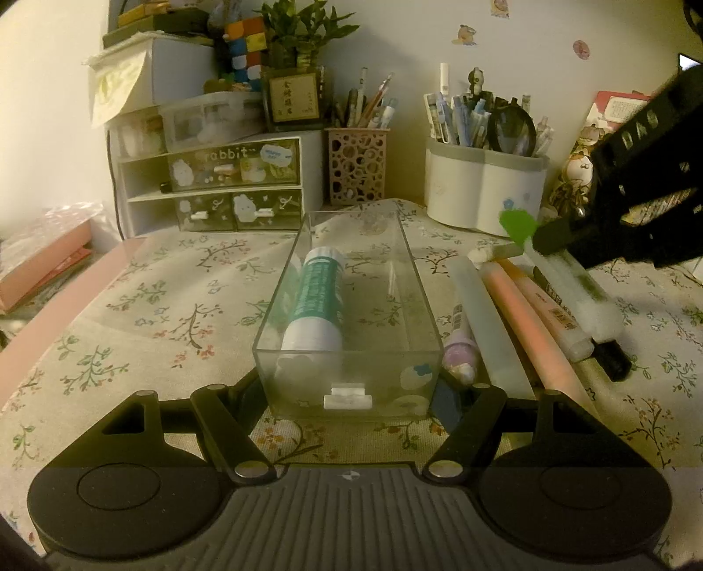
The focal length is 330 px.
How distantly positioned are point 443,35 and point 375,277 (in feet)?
1.15

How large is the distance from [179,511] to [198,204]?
0.32 meters

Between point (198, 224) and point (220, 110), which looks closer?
point (220, 110)

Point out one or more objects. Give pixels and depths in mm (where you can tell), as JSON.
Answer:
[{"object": "clear plastic box", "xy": [347, 316]}, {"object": "teal-and-white glue stick", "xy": [317, 299]}, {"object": "white pen cup", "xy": [483, 189], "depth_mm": 297}, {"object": "pink book", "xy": [40, 264]}, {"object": "perforated brown pen holder", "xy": [357, 165], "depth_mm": 368}]

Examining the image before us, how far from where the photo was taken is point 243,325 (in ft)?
0.63

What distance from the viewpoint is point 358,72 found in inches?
13.93

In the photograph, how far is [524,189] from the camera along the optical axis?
0.28 metres

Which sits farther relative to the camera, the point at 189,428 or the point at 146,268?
the point at 146,268

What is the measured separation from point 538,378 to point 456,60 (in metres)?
0.40

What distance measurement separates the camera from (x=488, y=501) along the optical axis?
4.8 centimetres

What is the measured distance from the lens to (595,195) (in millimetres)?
109

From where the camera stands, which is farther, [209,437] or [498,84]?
[498,84]

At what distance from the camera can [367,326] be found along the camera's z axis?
0.20 metres

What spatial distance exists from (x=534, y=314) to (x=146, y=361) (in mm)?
230

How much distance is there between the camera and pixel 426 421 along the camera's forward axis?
0.14 meters

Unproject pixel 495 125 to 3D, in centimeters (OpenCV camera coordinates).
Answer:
(14.0, -16.5, 26.5)

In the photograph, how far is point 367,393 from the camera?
0.376ft

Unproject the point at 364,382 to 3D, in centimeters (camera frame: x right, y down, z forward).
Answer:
(0.5, 3.0, 11.2)
